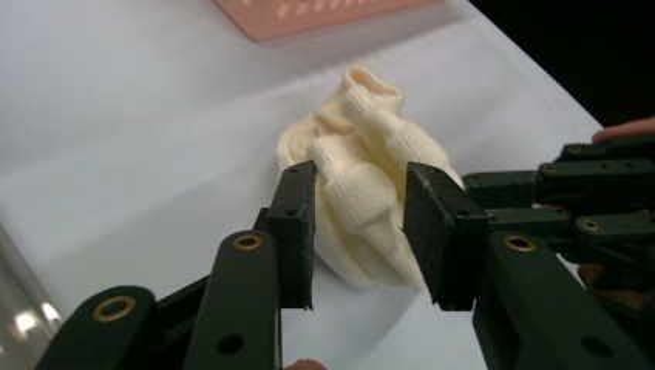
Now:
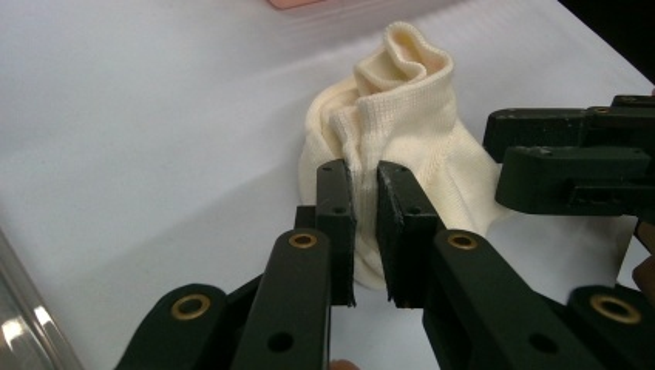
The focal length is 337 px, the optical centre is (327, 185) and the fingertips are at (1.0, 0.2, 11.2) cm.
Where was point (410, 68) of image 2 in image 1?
[368, 100]
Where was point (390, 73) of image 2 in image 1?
[351, 103]
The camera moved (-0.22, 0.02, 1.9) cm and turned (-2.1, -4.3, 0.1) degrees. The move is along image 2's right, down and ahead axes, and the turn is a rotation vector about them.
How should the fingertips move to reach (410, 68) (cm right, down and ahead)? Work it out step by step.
Same point in image 1: (368, 100)
Lens distortion: small
Without the rotation = (368, 100) rotated by (2.1, 4.3, -0.1) degrees = (394, 86)
Disparity in y = 86 - 68 = 18 px
Pixels from centre = 86 - 185 = -99 px
Depth = (focal length * move down - pixels from centre * move ahead) / disparity = (337 * 0.02 - (-99) * 1.9) / 18 = (6.74 - (-188.1)) / 18 = 194.84 / 18 = 10.8 cm
Right of the camera = (x - centre x) * depth / focal length = (410 - 327) * 10.8 / 337 = 2.7 cm
Down from the camera = (y - centre y) * depth / focal length = (68 - 185) * 10.8 / 337 = -3.7 cm
From the fingertips = (right, down, depth) - fingertips = (2.7, -3.7, 10.8) - (1.0, 0.2, 11.2) = (1.7, -3.9, -0.4) cm
Between the fingers? no
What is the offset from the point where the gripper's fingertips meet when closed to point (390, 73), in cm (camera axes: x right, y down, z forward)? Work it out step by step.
Same point in image 1: (351, 103)
Lens distortion: small
Without the rotation = (351, 103) rotated by (2.1, 4.3, -0.1) degrees = (377, 89)
Disparity in y = 89 - 73 = 16 px
Pixels from centre = 89 - 185 = -96 px
Depth = (focal length * move down - pixels from centre * move ahead) / disparity = (337 * 0.02 - (-96) * 1.9) / 16 = (6.74 - (-182.4)) / 16 = 189.14 / 16 = 11.8 cm
Right of the camera = (x - centre x) * depth / focal length = (390 - 327) * 11.8 / 337 = 2.2 cm
Down from the camera = (y - centre y) * depth / focal length = (73 - 185) * 11.8 / 337 = -3.9 cm
From the fingertips = (right, down, depth) - fingertips = (2.2, -3.9, 11.8) - (1.0, 0.2, 11.2) = (1.2, -4.1, 0.6) cm
Between the fingers? no
